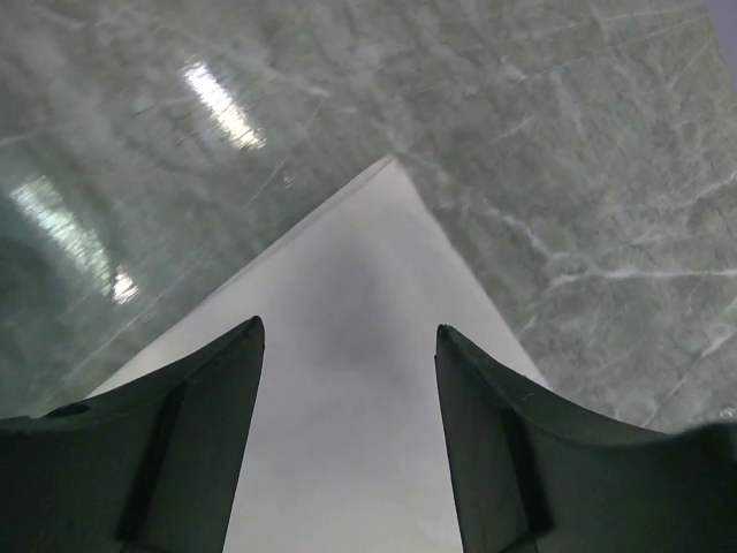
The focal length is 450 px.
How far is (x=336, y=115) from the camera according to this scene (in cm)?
21.9

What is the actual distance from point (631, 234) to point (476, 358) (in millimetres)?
220

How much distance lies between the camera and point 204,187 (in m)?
0.212

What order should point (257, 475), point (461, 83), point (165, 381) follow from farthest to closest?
point (257, 475), point (461, 83), point (165, 381)

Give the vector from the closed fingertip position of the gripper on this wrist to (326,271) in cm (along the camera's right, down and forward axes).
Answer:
(-1.5, -2.2, 8.6)

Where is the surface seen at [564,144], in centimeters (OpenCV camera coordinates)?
(11.2, -7.6, 25.2)

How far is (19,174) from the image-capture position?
0.633 ft

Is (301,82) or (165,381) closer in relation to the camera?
(165,381)

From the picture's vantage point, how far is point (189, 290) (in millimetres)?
221

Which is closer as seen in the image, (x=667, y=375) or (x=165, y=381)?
(x=165, y=381)

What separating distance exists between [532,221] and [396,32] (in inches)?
4.93

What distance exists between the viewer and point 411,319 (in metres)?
0.254

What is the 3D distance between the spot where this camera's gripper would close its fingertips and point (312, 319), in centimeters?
9.3

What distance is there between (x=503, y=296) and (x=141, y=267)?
0.195 meters

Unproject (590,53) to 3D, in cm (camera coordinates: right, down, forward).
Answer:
(12.2, -12.3, 24.4)

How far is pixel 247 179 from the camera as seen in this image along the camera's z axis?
0.216m

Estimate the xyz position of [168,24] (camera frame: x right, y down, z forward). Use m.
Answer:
(-0.086, -0.111, 0.194)

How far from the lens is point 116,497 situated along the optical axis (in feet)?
0.213

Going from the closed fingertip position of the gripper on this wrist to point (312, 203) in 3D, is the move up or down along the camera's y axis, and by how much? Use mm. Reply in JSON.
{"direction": "up", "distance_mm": 56}

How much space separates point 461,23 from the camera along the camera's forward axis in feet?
0.733

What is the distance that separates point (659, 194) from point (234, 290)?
0.848ft

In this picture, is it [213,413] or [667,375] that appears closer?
[213,413]

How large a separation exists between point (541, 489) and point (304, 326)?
0.618 feet

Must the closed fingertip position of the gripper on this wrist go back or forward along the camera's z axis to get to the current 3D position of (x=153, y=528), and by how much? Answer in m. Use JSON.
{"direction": "back", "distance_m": 0.072}

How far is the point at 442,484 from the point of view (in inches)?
11.23

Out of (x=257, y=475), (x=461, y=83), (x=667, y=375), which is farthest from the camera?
(x=667, y=375)

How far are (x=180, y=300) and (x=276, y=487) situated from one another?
0.398 ft
